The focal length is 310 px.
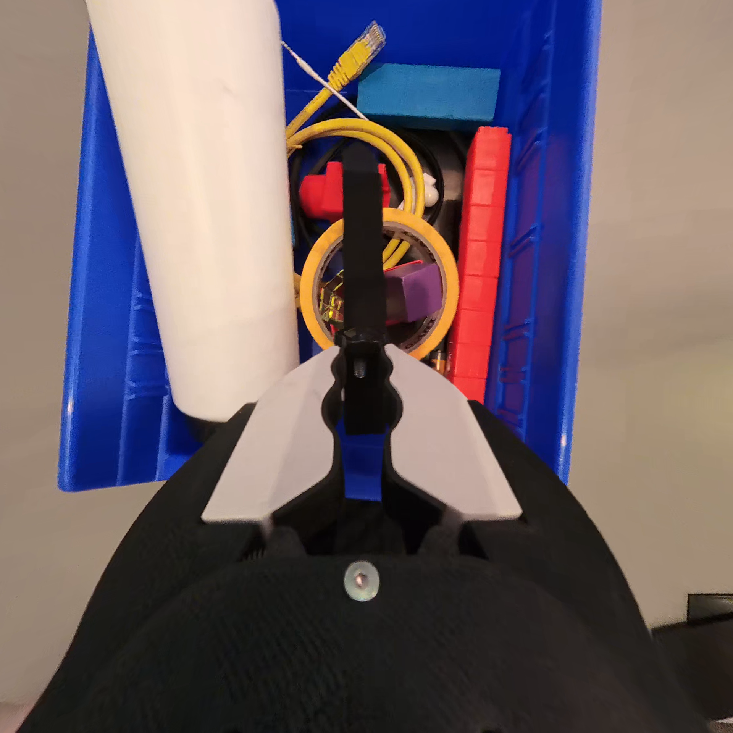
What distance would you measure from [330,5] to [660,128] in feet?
0.884

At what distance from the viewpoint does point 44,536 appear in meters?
0.242

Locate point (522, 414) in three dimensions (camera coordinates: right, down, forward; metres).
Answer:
(0.077, 0.024, 0.152)

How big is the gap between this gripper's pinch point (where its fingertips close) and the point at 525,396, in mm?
82

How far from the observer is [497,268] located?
0.591 feet

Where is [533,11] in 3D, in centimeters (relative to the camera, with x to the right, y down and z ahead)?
(9.1, -19.4, 16.8)

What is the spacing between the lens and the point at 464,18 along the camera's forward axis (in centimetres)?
17.9

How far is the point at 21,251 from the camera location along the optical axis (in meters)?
0.242

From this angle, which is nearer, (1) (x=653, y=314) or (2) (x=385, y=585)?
(2) (x=385, y=585)

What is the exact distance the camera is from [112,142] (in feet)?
0.461

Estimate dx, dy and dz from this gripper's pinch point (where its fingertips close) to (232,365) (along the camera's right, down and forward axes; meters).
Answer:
(-0.065, 0.007, 0.007)

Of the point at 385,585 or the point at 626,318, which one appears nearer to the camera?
the point at 385,585

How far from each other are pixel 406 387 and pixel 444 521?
0.045 metres

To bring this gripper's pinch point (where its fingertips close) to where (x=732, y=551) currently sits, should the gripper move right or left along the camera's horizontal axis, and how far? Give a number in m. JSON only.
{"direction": "right", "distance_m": 0.294}

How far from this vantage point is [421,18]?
7.12 inches

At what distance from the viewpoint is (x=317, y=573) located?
51 mm

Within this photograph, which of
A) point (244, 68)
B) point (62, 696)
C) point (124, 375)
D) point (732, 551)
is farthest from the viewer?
point (732, 551)

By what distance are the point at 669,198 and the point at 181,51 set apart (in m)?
0.342

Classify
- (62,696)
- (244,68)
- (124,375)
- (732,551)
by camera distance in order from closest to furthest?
(62,696) < (244,68) < (124,375) < (732,551)

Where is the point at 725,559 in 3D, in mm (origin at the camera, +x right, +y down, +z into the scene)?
(288, 154, 246)

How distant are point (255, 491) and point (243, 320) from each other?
10.0cm

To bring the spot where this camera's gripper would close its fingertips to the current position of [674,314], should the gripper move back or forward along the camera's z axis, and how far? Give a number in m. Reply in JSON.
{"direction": "forward", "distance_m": 0.103}

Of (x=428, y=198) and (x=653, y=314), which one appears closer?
(x=428, y=198)

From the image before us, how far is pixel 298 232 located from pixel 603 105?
0.269m

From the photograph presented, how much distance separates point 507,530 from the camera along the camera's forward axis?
62 mm

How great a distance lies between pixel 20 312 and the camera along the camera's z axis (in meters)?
0.242

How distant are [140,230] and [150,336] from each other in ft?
0.181
